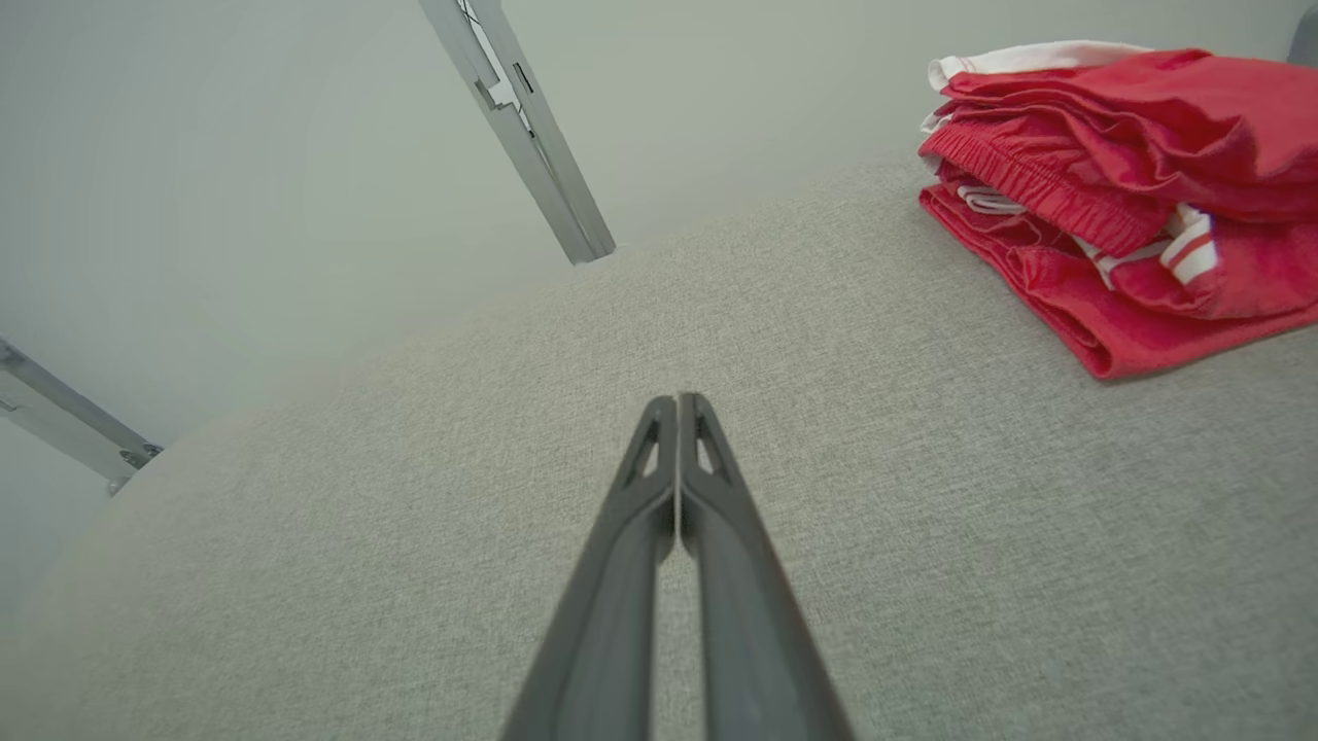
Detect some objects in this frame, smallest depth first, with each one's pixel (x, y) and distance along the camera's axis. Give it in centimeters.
1. red folded clothing: [1106, 154]; 18.2 cm
2. red folded clothing: [1113, 336]; 18.8 cm

